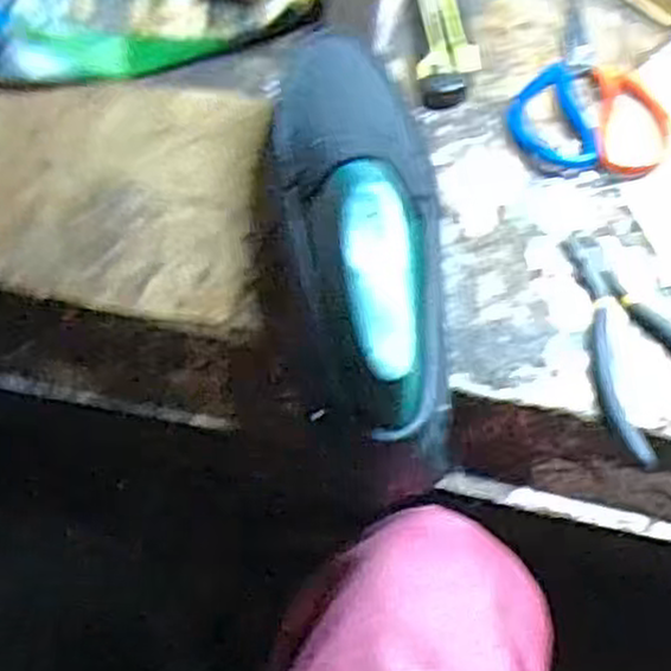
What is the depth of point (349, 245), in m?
0.412
